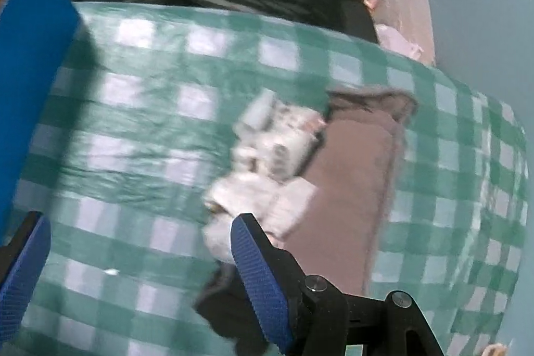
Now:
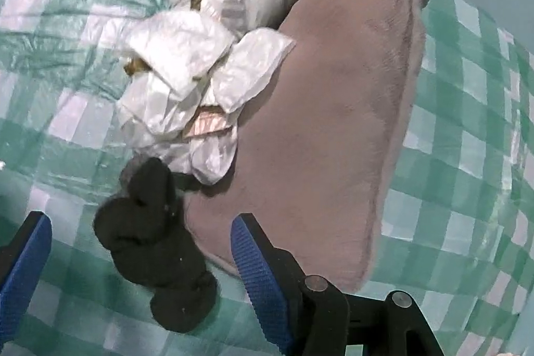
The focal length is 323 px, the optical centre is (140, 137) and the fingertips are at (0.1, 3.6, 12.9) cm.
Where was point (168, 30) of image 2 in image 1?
[238, 187]
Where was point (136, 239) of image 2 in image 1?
[232, 315]
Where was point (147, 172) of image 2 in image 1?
[231, 275]
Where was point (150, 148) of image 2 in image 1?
[230, 259]
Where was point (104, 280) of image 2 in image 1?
[198, 336]
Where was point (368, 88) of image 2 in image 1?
[364, 210]
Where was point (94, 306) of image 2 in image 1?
[191, 354]
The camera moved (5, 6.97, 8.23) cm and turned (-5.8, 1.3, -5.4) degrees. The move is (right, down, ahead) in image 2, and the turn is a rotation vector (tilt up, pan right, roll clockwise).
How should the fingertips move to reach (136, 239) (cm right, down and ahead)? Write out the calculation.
In image 1: (232, 315)
Lens distortion: too large to triangulate
Depth ≈ 13.2 cm
Right of the camera ≈ -0.1 cm
Down from the camera ≈ 4.4 cm
Offset = (right, down, depth) − fingertips = (-0.1, 4.4, 13.2) − (0.1, 3.6, 12.9) = (-0.2, 0.8, 0.3) cm
Is that point where the fingertips would close? yes
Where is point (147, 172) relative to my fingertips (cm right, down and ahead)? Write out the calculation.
In image 1: (231, 275)
Lens distortion: too large to triangulate
Depth ≈ 13.4 cm
Right of the camera = (x − centre x) × depth ÷ focal length = (147 − 140) × 13.4 ÷ 323 = 0.3 cm
Down from the camera = (y − centre y) × depth ÷ focal length = (172 − 137) × 13.4 ÷ 323 = 1.5 cm
Offset = (right, down, depth) − fingertips = (0.3, 1.5, 13.4) − (0.1, 3.6, 12.9) = (0.2, -2.1, 0.5) cm
Is that point where the fingertips would close? no
